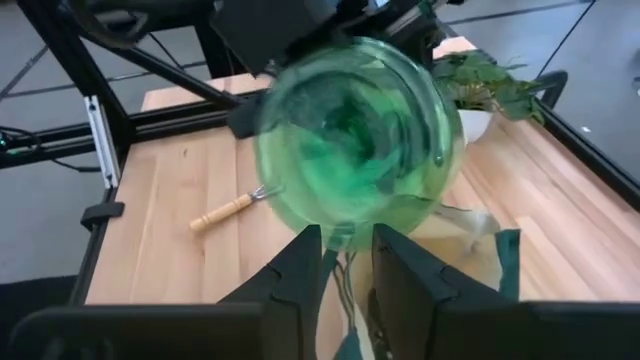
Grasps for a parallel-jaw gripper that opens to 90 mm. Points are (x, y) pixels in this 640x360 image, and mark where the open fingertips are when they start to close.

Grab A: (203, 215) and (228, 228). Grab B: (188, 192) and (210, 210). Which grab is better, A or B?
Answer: A

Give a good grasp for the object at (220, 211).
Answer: [[208, 207], [231, 230]]

